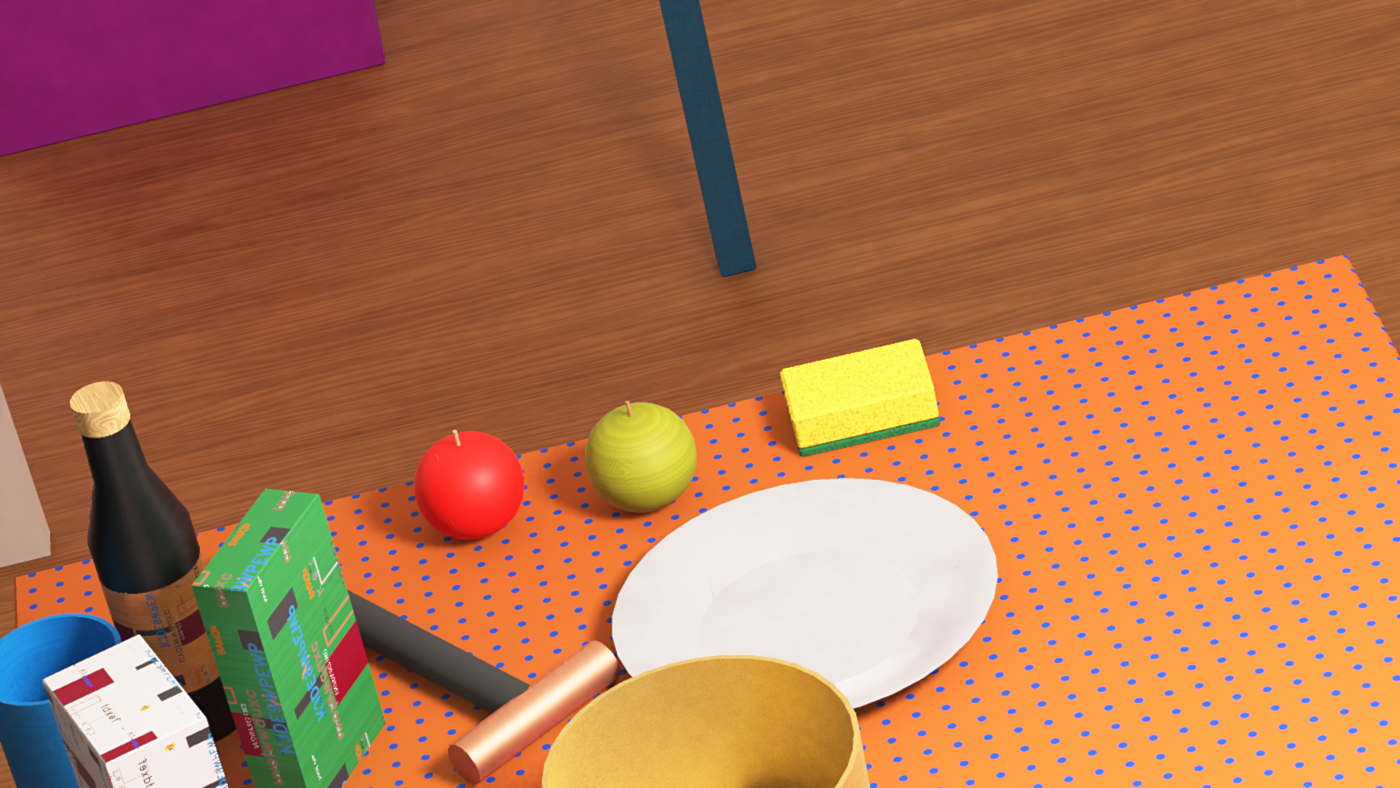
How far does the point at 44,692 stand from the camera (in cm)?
257.4

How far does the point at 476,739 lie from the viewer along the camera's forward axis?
252.1cm

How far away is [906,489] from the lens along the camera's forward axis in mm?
2648

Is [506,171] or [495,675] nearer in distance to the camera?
[495,675]

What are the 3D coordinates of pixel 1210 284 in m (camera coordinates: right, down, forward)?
(0.494, -0.106, 4.346)

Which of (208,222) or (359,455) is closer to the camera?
(359,455)

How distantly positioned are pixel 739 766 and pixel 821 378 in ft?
1.16

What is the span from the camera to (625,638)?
258.3 centimetres

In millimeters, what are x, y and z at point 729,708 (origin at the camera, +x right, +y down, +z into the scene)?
(16, 171, 2444)

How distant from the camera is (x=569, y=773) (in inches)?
94.69

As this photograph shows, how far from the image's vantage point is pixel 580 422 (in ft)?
14.29

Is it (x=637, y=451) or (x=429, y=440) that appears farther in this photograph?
(x=429, y=440)

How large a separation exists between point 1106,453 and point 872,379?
15.5 cm

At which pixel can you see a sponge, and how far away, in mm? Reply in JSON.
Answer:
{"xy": [860, 398], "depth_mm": 2718}

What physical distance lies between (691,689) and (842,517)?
24.8 cm

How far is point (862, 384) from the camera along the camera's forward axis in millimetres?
2729

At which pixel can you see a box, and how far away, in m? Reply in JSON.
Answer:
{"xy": [289, 646], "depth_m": 2.482}

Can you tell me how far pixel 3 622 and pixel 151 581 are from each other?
176.1 centimetres

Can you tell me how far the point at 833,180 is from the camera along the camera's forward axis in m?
4.63
